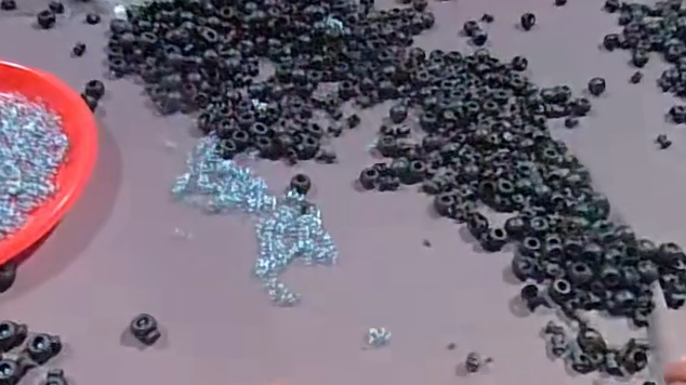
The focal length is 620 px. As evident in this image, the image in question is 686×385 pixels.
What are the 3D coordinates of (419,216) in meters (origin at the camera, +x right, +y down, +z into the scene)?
(0.057, 0.018, 0.461)

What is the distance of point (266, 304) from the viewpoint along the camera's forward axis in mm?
402

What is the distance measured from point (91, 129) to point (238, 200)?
0.127 m

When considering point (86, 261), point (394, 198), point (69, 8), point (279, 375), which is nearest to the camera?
point (279, 375)

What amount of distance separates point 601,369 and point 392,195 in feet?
0.613

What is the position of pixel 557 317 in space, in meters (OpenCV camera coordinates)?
(0.145, 0.084, 0.416)

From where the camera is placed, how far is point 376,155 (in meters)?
0.495

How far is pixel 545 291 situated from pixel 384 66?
246mm

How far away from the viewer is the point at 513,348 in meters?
0.402

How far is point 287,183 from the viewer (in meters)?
0.469

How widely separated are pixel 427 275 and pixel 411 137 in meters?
0.129

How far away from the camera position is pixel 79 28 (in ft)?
1.887

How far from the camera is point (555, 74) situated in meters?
0.596

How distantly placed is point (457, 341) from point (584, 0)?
0.462 meters

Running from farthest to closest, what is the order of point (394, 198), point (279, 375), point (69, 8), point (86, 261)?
point (69, 8) > point (394, 198) > point (86, 261) > point (279, 375)

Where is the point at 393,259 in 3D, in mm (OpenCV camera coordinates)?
(36, 47, 436)

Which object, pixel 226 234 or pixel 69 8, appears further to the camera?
pixel 69 8

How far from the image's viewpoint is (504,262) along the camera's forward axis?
0.440m

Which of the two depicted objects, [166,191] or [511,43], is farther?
[511,43]

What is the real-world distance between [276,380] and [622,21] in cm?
54.1

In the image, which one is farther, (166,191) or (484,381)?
(166,191)

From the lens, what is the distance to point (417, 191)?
476 mm

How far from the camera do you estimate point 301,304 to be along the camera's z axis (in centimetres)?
40.5
